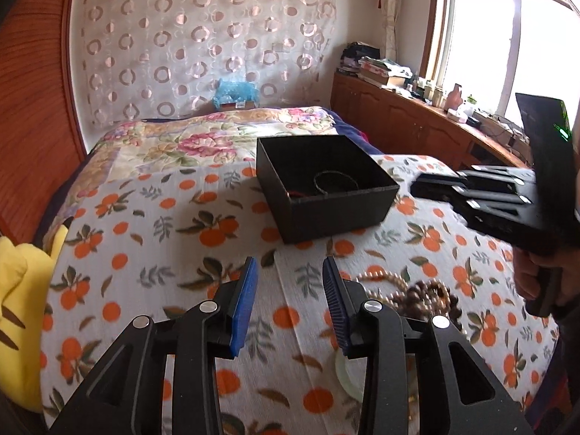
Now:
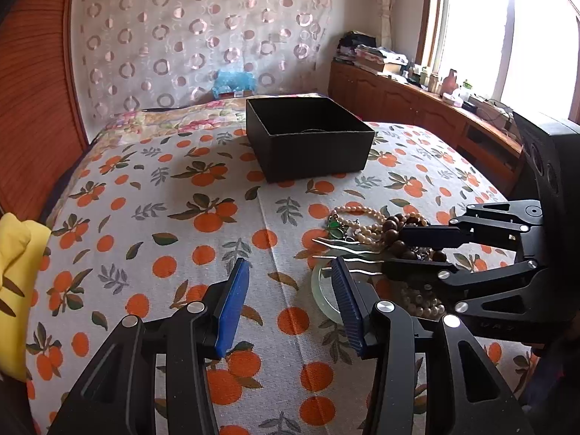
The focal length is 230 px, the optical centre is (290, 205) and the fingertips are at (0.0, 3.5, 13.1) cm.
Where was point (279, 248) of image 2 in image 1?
[302, 327]
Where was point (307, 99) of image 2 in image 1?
[322, 138]
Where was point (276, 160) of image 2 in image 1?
[296, 225]
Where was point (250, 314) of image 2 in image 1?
[277, 397]
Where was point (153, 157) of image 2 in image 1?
[154, 200]
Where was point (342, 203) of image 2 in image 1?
[363, 269]
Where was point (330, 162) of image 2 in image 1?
[351, 220]
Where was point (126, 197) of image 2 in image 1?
[127, 254]
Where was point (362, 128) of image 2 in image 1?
[383, 180]
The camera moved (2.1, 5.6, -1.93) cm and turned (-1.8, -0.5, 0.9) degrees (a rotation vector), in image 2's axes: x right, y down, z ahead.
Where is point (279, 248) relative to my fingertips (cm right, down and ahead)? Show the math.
Match in image 1: (302, 327)
Lens distortion: too large to triangulate
Depth by eye ≈ 18.6 cm
Right of the camera = (x − centre x) × depth / focal length = (279 − 290) × 18.6 / 230 = -0.9 cm
Down from the camera = (y − centre y) × depth / focal length = (248 − 205) × 18.6 / 230 = 3.5 cm
From the fingertips = (right, down, depth) − fingertips = (-0.9, 3.5, 18.6) − (0.0, 3.5, 13.1) = (-0.9, 0.0, 5.5) cm
Between the fingers? no
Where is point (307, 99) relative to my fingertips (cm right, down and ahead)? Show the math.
Match in image 1: (322, 138)
Lens distortion: too large to triangulate
Depth by eye ≈ 31.7 cm
Right of the camera ≈ 2.5 cm
Down from the camera ≈ -15.8 cm
From the fingertips = (right, down, depth) − fingertips = (2.5, -15.8, 31.7) − (0.0, 3.5, 13.1) = (2.5, -19.3, 18.6) cm
Between the fingers? no
